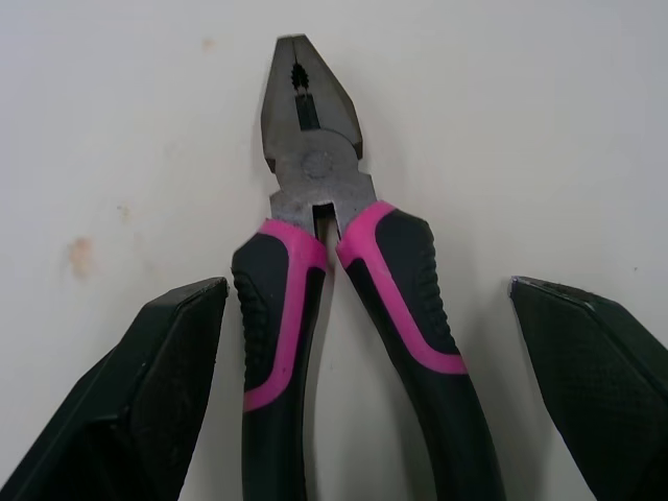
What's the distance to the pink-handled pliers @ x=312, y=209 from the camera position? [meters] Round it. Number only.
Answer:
0.10
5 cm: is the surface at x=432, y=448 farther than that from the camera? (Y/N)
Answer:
Y
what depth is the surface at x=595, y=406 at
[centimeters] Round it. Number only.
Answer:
7
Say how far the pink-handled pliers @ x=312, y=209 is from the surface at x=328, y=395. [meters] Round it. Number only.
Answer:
0.04
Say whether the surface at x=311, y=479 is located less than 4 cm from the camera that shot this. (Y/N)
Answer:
N
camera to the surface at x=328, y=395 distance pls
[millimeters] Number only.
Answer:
98
